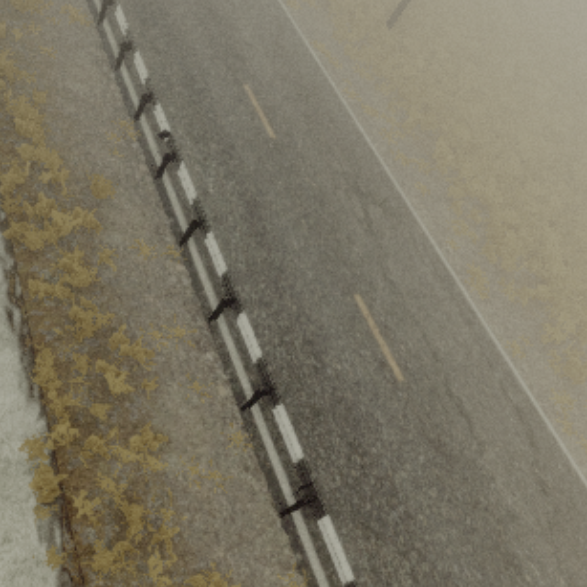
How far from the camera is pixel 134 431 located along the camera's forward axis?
10.3 meters

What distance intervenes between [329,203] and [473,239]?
15.9 feet

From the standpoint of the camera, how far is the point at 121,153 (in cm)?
1419

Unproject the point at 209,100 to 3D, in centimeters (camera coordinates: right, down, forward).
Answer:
(-237, -528, 1660)

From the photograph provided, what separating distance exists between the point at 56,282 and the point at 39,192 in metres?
2.37

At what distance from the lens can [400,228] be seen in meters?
17.1

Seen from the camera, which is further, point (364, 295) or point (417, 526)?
point (364, 295)

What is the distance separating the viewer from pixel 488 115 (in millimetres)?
24462

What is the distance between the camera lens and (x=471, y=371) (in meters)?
15.0

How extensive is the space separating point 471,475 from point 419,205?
8.27 meters

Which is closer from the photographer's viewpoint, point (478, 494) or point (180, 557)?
point (180, 557)

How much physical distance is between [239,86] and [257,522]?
40.0 ft

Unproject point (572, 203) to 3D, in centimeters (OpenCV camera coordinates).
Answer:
(904, -301, 2270)

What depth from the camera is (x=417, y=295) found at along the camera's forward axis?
15.7m

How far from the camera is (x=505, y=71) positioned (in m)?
27.1

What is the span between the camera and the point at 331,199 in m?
16.4

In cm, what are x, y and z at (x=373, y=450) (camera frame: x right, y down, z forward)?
(144, 302, 1228)

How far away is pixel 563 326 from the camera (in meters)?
17.4

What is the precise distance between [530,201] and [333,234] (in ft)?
27.4

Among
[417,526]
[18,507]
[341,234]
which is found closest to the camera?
[18,507]

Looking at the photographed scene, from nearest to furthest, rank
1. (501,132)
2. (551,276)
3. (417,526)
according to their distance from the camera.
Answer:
(417,526) < (551,276) < (501,132)

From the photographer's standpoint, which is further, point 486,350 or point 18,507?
point 486,350

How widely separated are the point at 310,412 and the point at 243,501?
2.33 meters
